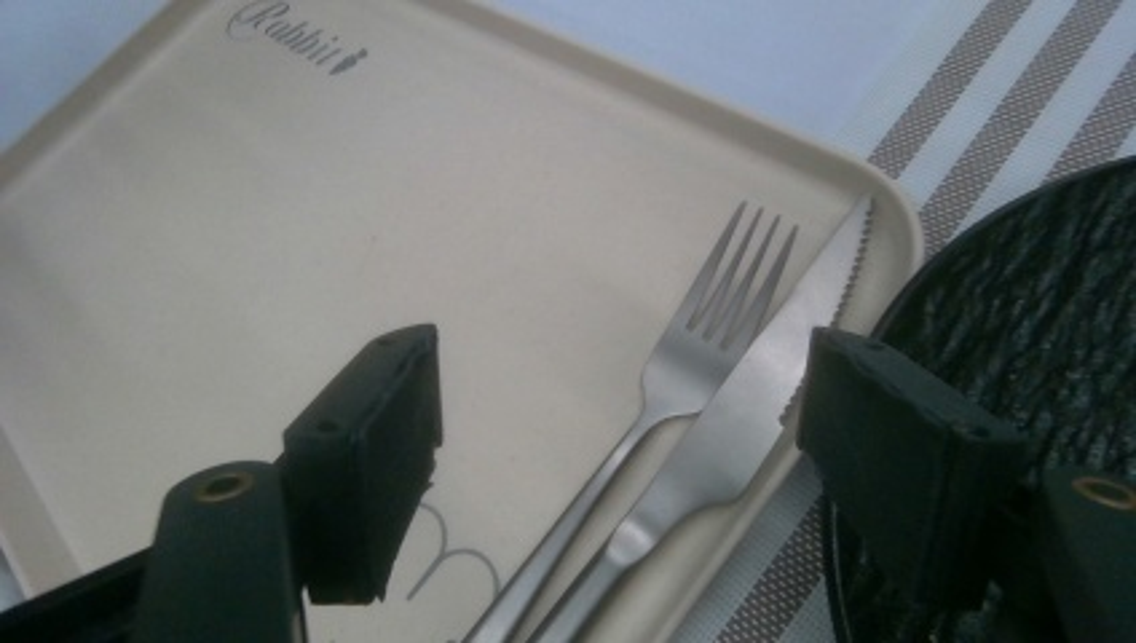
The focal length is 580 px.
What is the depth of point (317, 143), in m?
0.251
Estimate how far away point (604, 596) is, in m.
0.152
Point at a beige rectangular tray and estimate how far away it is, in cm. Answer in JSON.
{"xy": [266, 207], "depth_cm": 24.3}
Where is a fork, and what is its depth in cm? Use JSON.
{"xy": [716, 322], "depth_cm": 17.6}
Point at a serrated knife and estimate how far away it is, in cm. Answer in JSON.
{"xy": [711, 464], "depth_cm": 15.8}
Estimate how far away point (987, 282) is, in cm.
14.7
